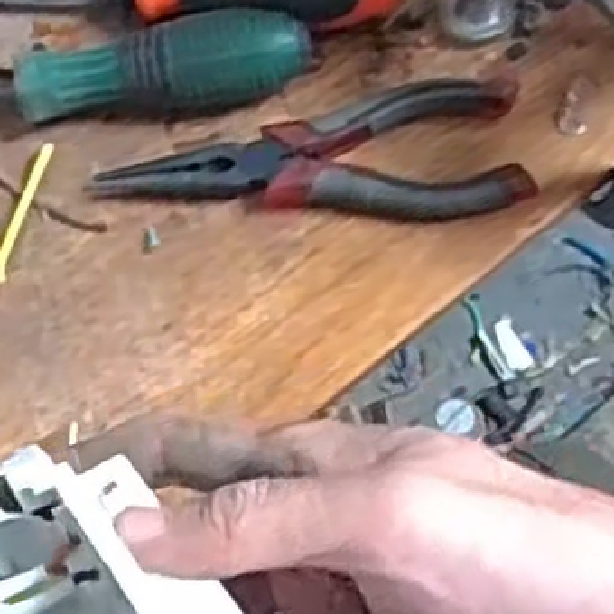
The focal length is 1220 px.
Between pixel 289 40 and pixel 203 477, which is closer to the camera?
pixel 203 477

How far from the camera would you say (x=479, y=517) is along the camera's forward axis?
262 millimetres

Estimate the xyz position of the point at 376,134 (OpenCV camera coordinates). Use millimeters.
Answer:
(26, -65, 455)

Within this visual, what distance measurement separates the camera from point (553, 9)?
474 mm

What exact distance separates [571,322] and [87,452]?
0.94 meters

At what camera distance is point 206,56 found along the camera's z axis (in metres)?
0.45

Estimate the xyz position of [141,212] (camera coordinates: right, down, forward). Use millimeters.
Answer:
(-62, -35, 452)

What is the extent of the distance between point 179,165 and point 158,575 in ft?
0.68

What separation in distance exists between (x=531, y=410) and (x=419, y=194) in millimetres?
756

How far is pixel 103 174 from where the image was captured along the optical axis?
45.3cm

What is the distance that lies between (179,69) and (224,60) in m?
0.02

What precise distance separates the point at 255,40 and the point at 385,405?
2.439 feet

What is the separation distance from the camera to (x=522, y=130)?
1.499 ft

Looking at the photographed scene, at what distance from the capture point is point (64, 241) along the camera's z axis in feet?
1.48

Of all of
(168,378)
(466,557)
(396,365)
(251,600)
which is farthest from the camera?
(396,365)

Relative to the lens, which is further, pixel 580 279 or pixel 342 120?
pixel 580 279

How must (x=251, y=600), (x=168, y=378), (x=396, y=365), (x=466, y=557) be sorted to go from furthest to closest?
(x=396, y=365) > (x=168, y=378) > (x=251, y=600) > (x=466, y=557)

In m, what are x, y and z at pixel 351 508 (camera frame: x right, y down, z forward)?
(0.010, 0.044, 0.266)

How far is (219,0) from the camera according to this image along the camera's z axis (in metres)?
0.46

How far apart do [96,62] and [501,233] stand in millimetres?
162

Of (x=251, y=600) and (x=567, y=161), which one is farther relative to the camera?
(x=567, y=161)

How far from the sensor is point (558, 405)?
1.16 metres

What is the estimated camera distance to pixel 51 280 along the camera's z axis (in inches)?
17.53
